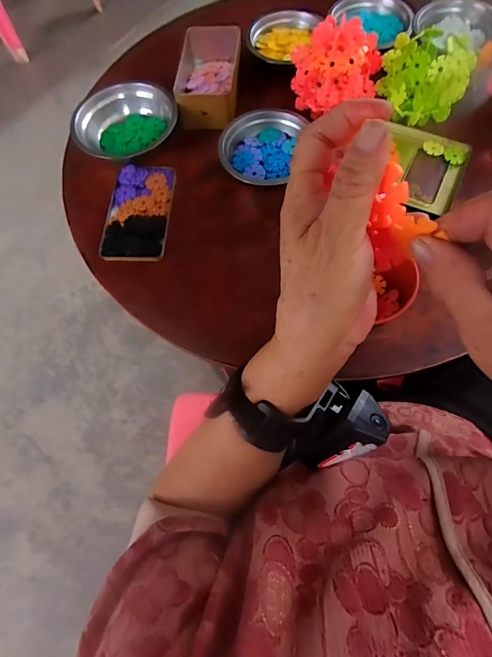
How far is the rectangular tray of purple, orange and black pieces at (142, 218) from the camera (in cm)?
52.8
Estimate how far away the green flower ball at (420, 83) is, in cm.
52.6
